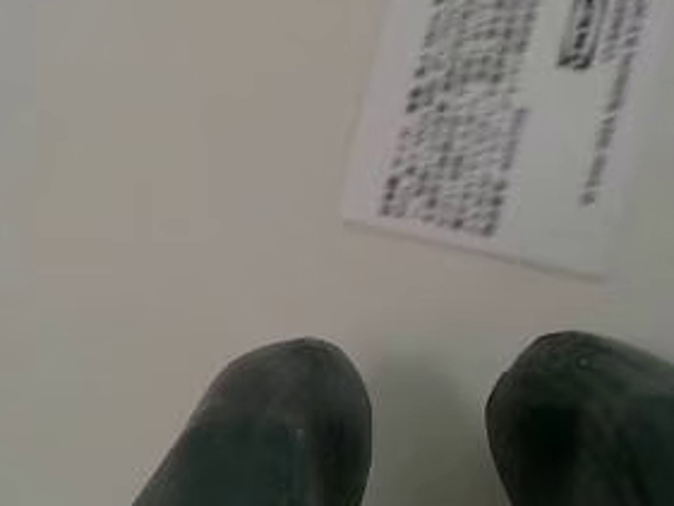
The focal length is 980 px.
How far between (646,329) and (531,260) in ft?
0.05

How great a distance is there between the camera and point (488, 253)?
0.355ft

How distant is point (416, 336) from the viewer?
11.2 cm

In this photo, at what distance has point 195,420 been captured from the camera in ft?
0.25

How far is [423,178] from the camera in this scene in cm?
11.3

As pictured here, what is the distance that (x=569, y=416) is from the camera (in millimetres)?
80

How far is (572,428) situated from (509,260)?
0.03 metres

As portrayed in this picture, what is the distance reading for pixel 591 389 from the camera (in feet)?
0.26

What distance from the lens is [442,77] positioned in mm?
112

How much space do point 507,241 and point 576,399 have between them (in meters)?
0.03

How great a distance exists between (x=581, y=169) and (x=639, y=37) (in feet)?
0.05

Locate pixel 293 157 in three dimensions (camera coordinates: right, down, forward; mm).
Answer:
(-5, -12, 122)

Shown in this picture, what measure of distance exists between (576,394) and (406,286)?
3.6 cm

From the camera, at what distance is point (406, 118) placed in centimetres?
11.4

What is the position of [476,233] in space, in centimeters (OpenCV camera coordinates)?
(1.6, -0.2, 10.9)

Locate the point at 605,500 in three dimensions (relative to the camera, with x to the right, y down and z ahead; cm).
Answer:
(2.0, 1.8, 7.0)

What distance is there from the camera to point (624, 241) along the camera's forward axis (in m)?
0.10
